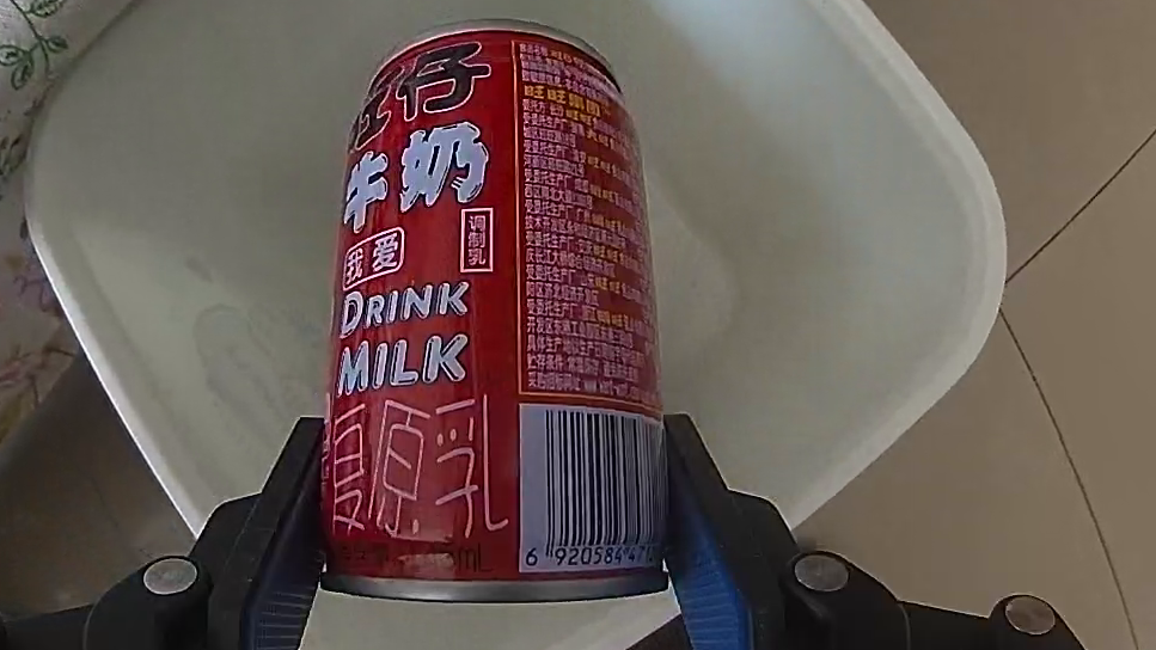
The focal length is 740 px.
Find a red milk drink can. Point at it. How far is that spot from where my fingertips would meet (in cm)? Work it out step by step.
Where the fingertips would meet: at (502, 449), depth ≈ 12.9 cm
Red milk drink can: at (494, 422), depth ≈ 8.7 cm
Forward = object depth - fingertip depth = 8.7 - 12.9 = -4.2 cm
Right of the fingertips ≈ -0.1 cm
Down from the fingertips ≈ -1.5 cm
Straight-line distance = √(forward² + right² + down²) = √((-4.2)² + (-0.1)² + (-1.5)²) = 4.5 cm
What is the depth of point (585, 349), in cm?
9.3
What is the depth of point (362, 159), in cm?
11.3
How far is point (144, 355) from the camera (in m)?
0.20
